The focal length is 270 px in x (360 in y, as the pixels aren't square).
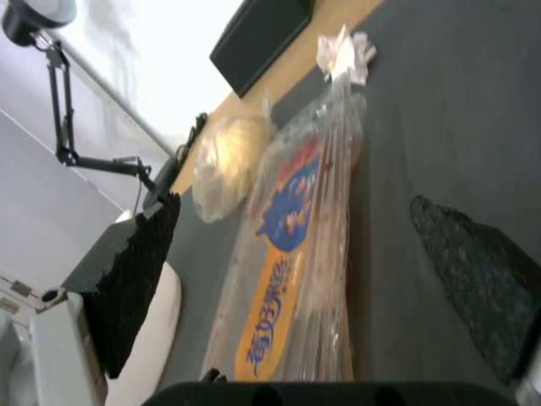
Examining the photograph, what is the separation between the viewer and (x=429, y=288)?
14.1 centimetres

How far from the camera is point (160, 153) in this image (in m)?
0.954

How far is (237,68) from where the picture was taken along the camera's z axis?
0.582 m

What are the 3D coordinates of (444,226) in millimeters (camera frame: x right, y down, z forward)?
(62, 6, 99)

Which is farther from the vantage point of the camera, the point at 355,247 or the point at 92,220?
the point at 92,220

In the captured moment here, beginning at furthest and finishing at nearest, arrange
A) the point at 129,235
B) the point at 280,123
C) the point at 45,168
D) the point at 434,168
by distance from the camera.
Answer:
1. the point at 45,168
2. the point at 280,123
3. the point at 434,168
4. the point at 129,235

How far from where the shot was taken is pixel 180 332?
0.313 meters

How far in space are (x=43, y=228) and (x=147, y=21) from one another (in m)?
0.690

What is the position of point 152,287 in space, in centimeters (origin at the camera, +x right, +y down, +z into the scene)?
(-4.4, 2.3, 10.1)

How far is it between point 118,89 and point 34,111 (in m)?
0.370

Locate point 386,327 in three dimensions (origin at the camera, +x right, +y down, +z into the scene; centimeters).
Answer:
(6.1, 5.0, 14.8)

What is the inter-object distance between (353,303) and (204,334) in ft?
0.557

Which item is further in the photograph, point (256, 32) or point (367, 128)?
point (256, 32)

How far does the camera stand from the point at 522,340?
0.071 meters

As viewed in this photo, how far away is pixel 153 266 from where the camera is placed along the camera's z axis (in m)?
0.102

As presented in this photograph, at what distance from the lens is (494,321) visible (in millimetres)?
79

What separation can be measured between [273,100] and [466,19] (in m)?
0.285

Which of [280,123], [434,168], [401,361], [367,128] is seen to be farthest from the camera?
[280,123]

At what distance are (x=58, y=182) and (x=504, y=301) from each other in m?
1.331

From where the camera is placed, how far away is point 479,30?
0.638 ft

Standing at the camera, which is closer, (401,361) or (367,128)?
(401,361)

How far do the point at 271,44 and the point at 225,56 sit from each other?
102 mm

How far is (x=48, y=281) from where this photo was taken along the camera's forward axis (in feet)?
3.010
